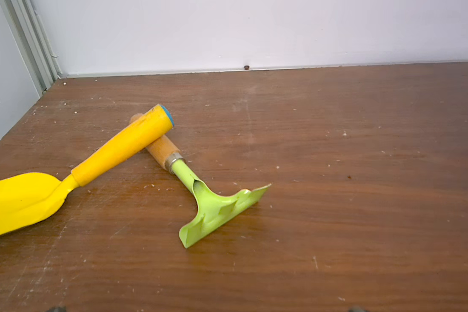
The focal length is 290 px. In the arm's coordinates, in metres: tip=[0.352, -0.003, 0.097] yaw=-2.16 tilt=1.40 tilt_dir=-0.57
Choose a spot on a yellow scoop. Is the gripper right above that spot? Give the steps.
Yellow scoop: at (5, 205)
Going straight down, the gripper lands: below the picture
Offset right in the picture: about -0.192 m
Offset up in the picture: about 0.135 m
Picture right, in the arm's axes = (cos(yaw), sin(yaw)) = (cos(-2.16), sin(-2.16)) = (-0.556, -0.831)
Picture up, in the arm's axes = (-sin(yaw), cos(yaw)) = (0.831, -0.556)
Move = offset right * picture right + offset up * picture up = -0.192 * (-0.556, -0.831) + 0.135 * (0.831, -0.556) = (0.219, 0.084) m
Target = tip + move = (0.352, -0.003) + (0.219, 0.084) = (0.571, 0.081) m
Distance to move = sqrt(0.219^2 + 0.084^2) = 0.235 m
Lined up (within 0.02 m)? 0.235 >= 0.02, so no
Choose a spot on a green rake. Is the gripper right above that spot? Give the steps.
Green rake: at (217, 210)
Going straight down, the gripper lands: below the picture
Offset right in the picture: about 0.005 m
Offset up in the picture: about 0.114 m
Picture right, in the arm's axes = (cos(yaw), sin(yaw)) = (cos(-2.16), sin(-2.16)) = (-0.556, -0.831)
Picture up, in the arm's axes = (-sin(yaw), cos(yaw)) = (0.831, -0.556)
Move = offset right * picture right + offset up * picture up = 0.005 * (-0.556, -0.831) + 0.114 * (0.831, -0.556) = (0.092, -0.068) m
Target = tip + move = (0.352, -0.003) + (0.092, -0.068) = (0.444, -0.071) m
Distance to move = sqrt(0.092^2 + (-0.068)^2) = 0.114 m
Lined up (within 0.02 m)? 0.114 >= 0.02, so no
